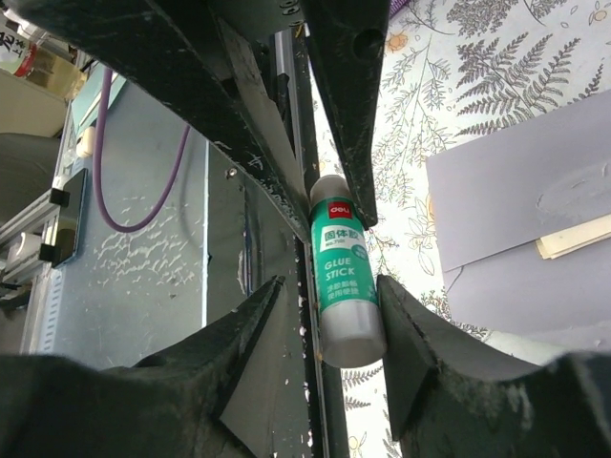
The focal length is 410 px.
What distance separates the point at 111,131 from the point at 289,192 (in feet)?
2.250

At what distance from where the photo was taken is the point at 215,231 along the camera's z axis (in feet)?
1.501

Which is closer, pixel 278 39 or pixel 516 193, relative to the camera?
pixel 516 193

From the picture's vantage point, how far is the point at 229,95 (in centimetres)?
10.6

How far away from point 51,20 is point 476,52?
0.323 metres

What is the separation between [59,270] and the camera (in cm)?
68.7

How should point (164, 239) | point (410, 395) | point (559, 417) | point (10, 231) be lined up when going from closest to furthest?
point (559, 417) → point (410, 395) → point (164, 239) → point (10, 231)

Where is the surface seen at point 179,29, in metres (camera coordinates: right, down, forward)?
(-0.025, -0.040, 0.084)

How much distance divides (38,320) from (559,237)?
0.744 meters

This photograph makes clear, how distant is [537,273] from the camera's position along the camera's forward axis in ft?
0.813

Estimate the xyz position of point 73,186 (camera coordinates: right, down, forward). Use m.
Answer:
(-0.402, -0.074, 0.742)

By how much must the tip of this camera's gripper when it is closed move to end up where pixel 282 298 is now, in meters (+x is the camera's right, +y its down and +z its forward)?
(-0.016, 0.001, -0.024)

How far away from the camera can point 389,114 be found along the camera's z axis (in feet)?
1.172

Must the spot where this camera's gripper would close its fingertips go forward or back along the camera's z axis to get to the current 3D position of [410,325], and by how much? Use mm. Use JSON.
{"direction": "back", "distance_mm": 55}

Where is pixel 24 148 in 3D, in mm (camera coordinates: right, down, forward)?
(-941, -271, 1443)

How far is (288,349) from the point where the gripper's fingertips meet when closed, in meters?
0.220

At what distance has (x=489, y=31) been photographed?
1.046 ft

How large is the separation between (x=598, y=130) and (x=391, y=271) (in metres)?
0.165

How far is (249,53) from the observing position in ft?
0.471

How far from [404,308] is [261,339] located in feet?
0.129

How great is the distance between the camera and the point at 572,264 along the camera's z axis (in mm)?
237

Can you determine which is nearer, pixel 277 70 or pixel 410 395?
pixel 410 395

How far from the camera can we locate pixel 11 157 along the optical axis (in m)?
1.423

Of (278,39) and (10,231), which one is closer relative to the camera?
(278,39)

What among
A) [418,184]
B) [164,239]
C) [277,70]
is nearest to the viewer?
[418,184]

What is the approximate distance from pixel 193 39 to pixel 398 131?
278mm

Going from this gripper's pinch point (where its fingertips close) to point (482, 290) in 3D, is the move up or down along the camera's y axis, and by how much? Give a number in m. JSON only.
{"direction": "down", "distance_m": 0.021}
